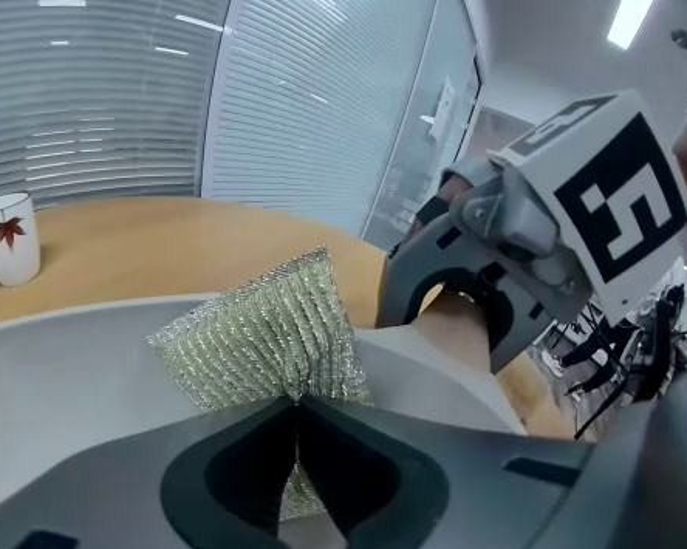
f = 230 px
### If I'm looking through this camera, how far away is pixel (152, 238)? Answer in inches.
~11.1 in

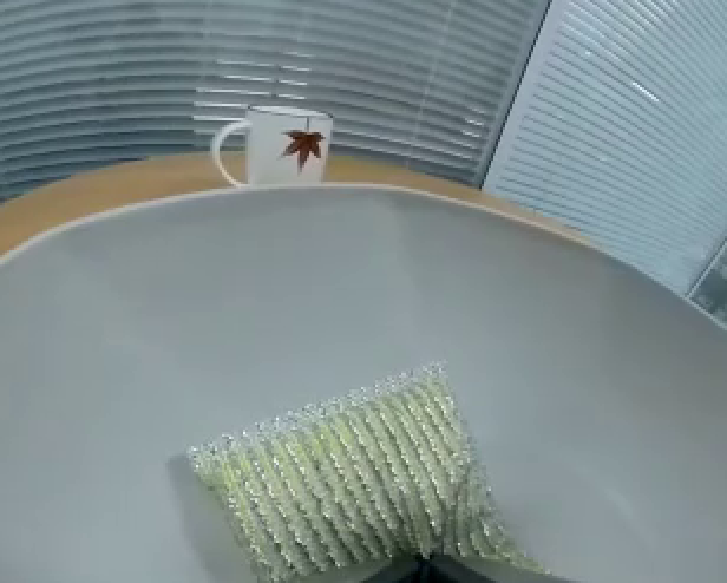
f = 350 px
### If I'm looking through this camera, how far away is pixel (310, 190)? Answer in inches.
~4.9 in

